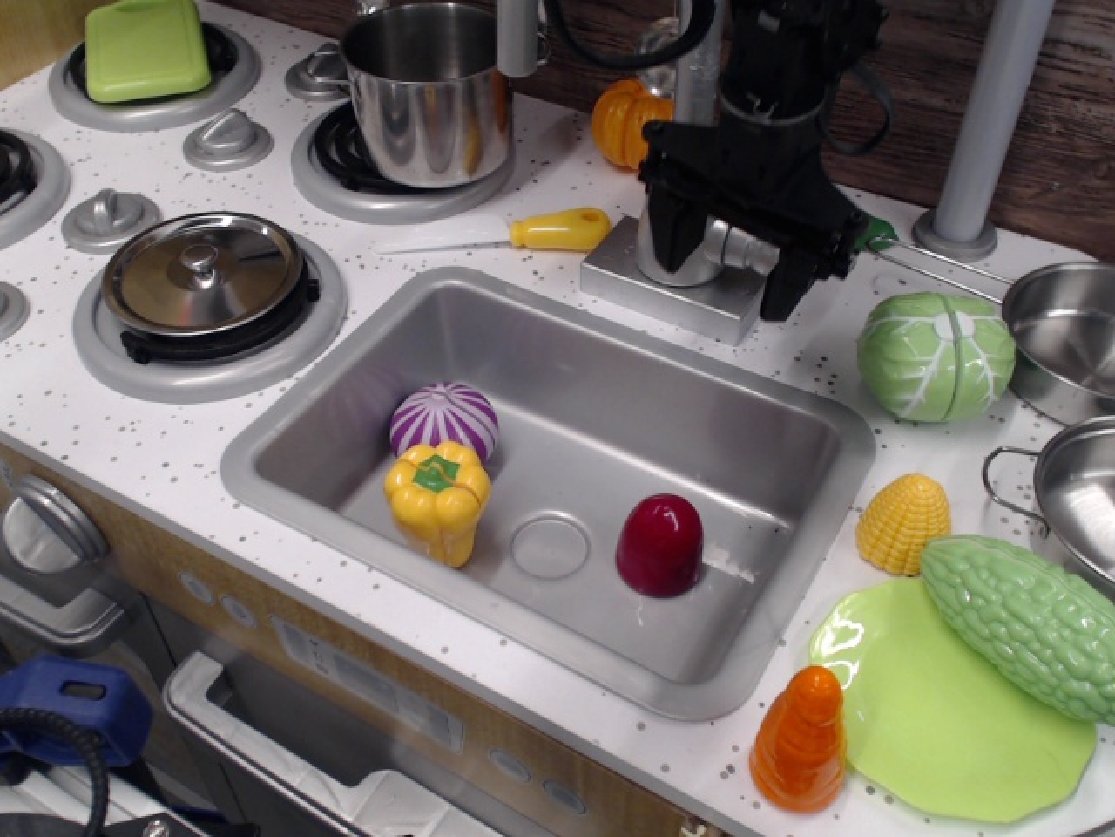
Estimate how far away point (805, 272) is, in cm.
42.8
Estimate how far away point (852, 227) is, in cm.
41.2
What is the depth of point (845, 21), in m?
0.35
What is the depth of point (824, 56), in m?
0.35
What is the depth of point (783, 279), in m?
0.44
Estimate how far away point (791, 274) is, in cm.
43.4
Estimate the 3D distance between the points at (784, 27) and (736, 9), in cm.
1.8
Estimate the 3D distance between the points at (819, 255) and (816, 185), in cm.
2.8
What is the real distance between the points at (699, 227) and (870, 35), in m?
0.13
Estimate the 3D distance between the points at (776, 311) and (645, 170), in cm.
8.3
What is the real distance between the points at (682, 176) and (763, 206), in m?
0.04
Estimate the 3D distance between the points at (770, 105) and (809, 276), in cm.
8.0
